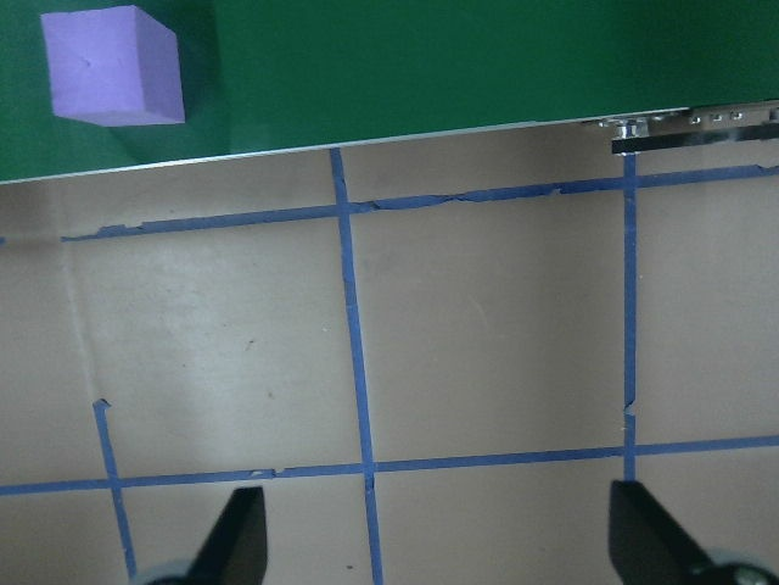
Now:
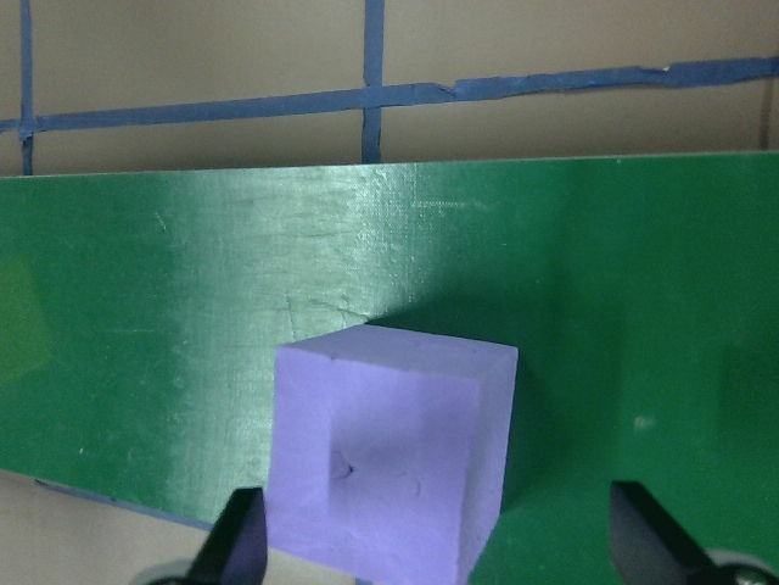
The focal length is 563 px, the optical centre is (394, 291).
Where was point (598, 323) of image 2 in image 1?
out of view
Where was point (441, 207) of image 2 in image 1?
out of view
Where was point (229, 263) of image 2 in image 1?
out of view
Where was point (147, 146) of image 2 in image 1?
out of view
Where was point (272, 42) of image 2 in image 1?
out of view
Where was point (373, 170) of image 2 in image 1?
out of view
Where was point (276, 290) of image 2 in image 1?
out of view
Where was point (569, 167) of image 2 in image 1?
out of view
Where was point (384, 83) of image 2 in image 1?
out of view
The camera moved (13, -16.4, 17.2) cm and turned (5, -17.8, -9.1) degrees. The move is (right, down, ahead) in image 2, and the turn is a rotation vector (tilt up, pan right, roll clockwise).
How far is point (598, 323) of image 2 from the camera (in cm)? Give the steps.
Match in image 1: out of view, so can't triangulate
Estimated depth ≈ 18.0 cm
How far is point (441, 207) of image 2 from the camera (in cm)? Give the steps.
Match in image 1: out of view, so can't triangulate
Estimated depth ≈ 19.6 cm
